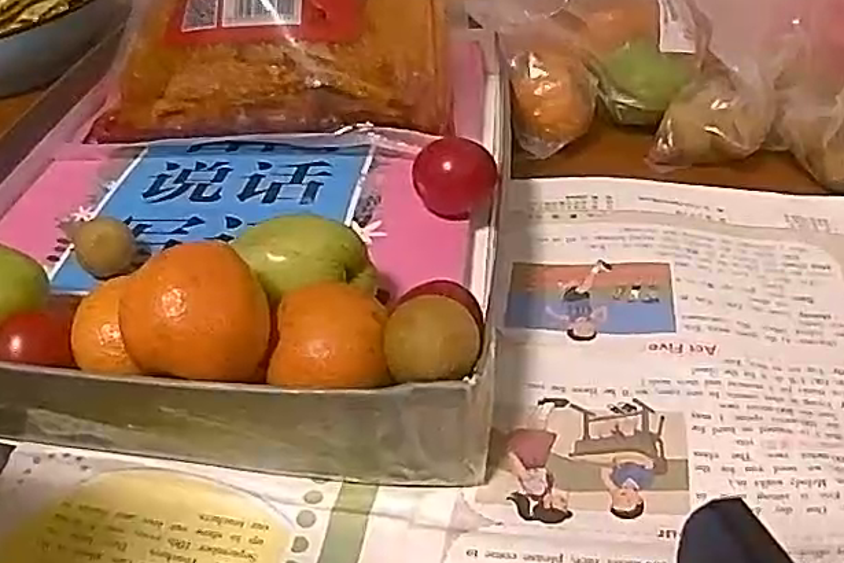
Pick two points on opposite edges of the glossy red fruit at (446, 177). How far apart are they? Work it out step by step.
Physical span ≈ 3.3 cm
Edge pixels: (413, 177), (498, 177)
Apparent span = 498 - 413 = 85 px
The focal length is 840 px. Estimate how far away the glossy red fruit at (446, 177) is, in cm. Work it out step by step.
Distance from the camera = focal length × physical span / apparent span = 840 × 3.3 / 85 = 32.6 cm
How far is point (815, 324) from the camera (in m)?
0.270
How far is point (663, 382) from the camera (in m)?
0.256
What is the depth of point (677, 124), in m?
0.362
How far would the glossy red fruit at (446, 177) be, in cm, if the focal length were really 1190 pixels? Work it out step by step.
Distance from the camera = focal length × physical span / apparent span = 1190 × 3.3 / 85 = 46.2 cm
